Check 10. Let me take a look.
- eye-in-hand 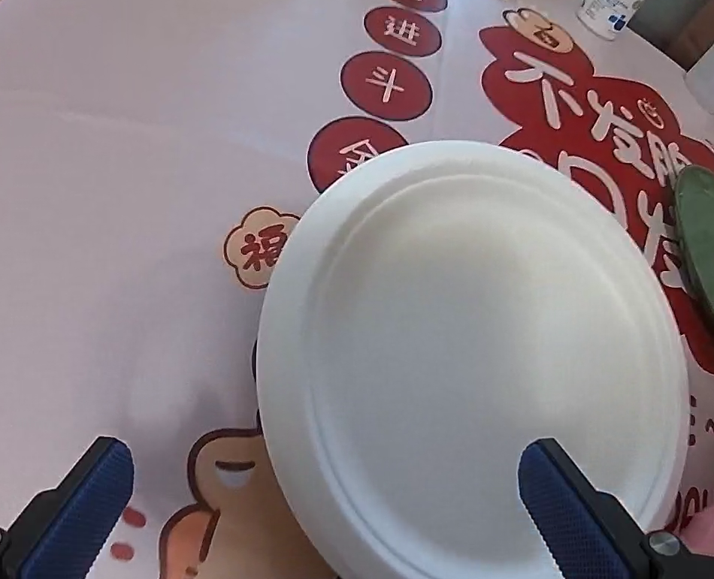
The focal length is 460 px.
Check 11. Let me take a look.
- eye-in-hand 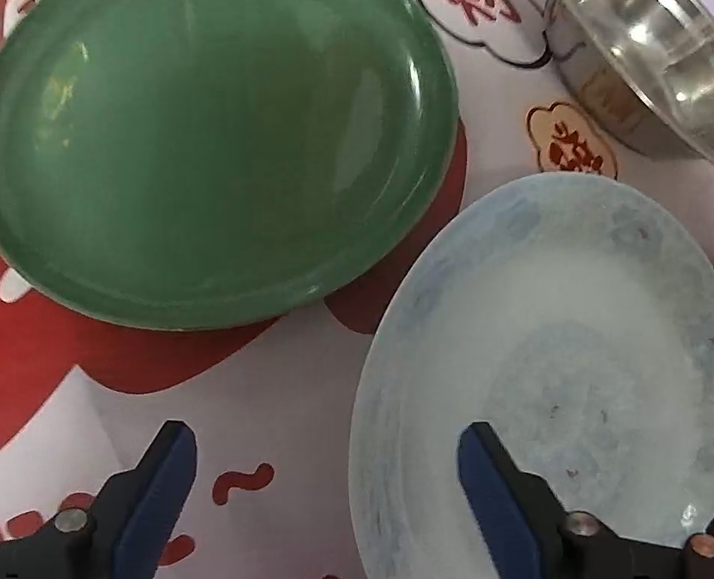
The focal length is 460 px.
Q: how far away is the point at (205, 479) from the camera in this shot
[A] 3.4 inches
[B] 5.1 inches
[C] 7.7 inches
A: B
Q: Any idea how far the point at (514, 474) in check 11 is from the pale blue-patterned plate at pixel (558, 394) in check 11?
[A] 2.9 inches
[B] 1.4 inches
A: A
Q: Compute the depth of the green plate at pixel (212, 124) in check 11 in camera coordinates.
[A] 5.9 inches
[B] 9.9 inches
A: A
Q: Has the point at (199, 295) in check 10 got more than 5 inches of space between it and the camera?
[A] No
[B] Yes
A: B
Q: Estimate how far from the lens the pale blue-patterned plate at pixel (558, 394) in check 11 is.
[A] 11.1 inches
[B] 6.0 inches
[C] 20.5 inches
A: B
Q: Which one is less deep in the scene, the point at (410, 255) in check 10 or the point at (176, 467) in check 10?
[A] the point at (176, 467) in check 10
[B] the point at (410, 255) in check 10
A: A
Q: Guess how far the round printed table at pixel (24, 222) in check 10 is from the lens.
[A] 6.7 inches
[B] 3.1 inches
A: A
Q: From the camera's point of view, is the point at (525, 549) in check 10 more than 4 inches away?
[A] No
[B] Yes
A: B
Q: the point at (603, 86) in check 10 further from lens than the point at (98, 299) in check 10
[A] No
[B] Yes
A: B
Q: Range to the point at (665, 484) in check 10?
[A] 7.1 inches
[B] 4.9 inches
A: A
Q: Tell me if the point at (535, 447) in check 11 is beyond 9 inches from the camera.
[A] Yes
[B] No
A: B
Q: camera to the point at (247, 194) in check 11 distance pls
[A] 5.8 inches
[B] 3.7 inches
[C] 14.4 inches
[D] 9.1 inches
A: A
